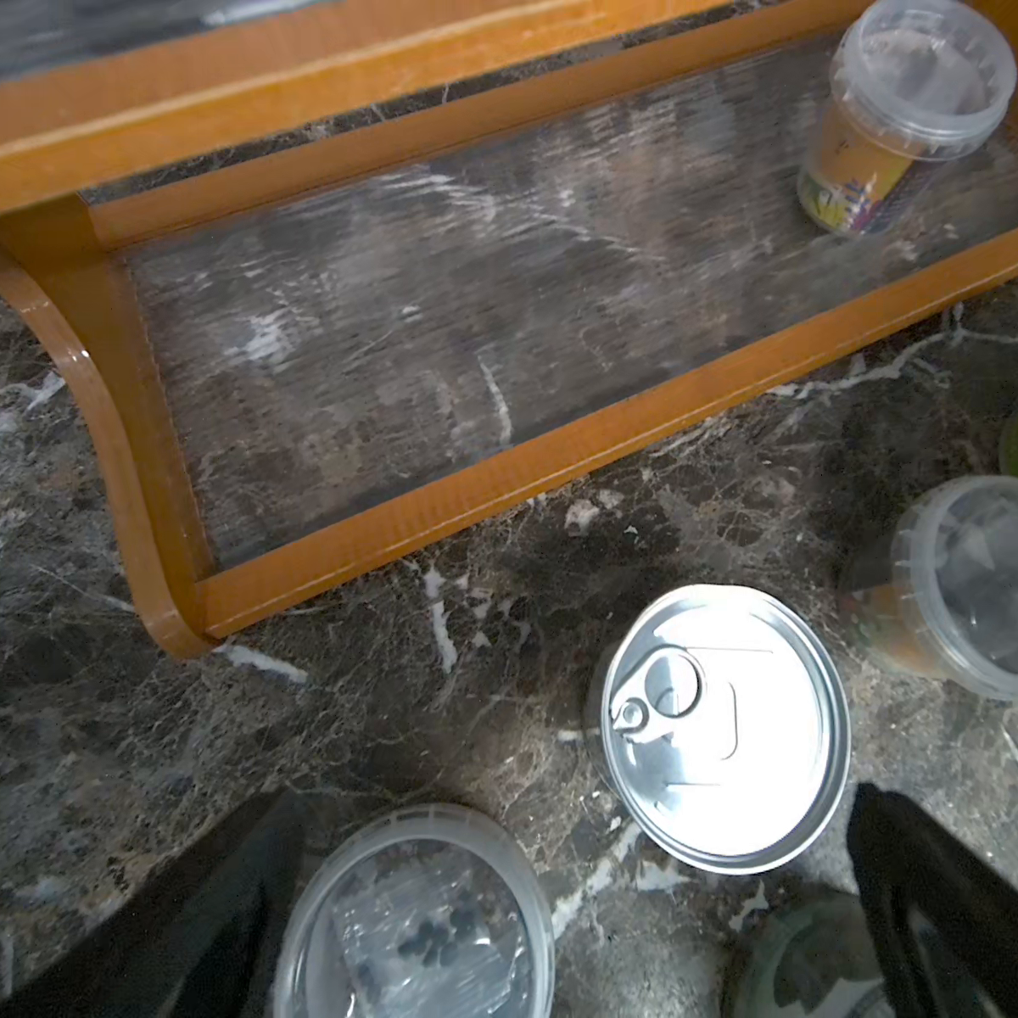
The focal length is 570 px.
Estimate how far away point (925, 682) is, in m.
0.237
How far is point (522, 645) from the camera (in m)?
0.229
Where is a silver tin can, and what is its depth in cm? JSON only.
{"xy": [718, 697], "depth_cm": 17.2}
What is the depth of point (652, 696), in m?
0.170
